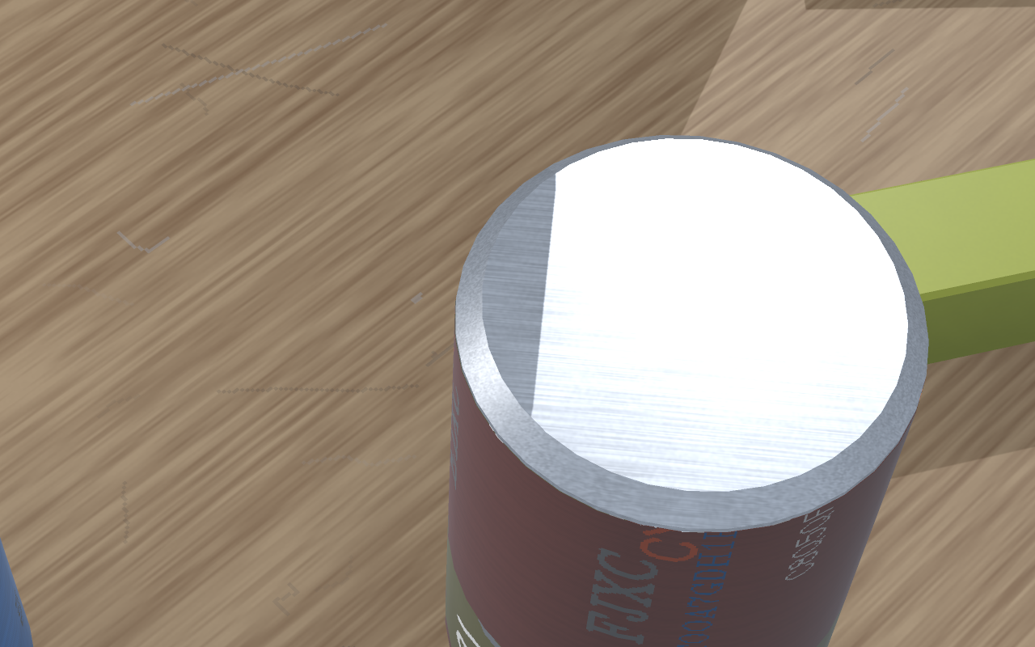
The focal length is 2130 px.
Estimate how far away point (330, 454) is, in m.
0.439
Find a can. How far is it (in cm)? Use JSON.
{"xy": [673, 401], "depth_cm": 31.9}
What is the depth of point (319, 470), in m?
0.436
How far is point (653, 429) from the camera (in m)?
0.316
